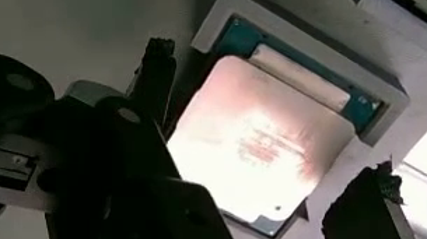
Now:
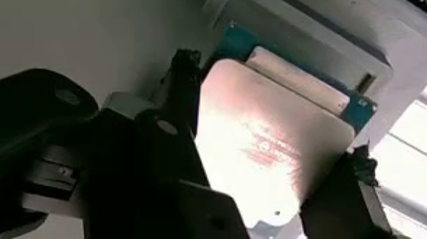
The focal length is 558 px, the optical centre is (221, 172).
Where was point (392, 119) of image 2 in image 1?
[407, 147]
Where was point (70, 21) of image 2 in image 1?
[54, 42]
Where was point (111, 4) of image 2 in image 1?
[98, 24]
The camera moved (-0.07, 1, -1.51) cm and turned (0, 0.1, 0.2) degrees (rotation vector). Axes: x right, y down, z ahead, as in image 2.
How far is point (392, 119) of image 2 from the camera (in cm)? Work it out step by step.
Match in image 1: (407, 147)
Lens distortion: small
Without the rotation = (407, 147) rotated by (0, -0.1, -0.2) degrees = (406, 146)
Disparity in y = 146 − 119 = 27 px
Pixels from centre = 146 − 172 = -26 px
Depth = (focal length × move down − pixels from centre × move ahead) / disparity = (558 × 1 − (-26) × (-1.51)) / 27 = (558 − 39.26) / 27 = 518.74 / 27 = 19.2 cm
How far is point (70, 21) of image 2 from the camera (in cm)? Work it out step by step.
Match in image 1: (54, 42)
Lens distortion: small
Without the rotation = (54, 42) rotated by (0, -0.1, -0.2) degrees = (52, 43)
Disparity in y = 43 − 21 = 22 px
Pixels from centre = 43 − 172 = -129 px
Depth = (focal length × move down − pixels from centre × move ahead) / disparity = (558 × 1 − (-129) × (-1.51)) / 22 = (558 − 194.79) / 22 = 363.21 / 22 = 16.5 cm
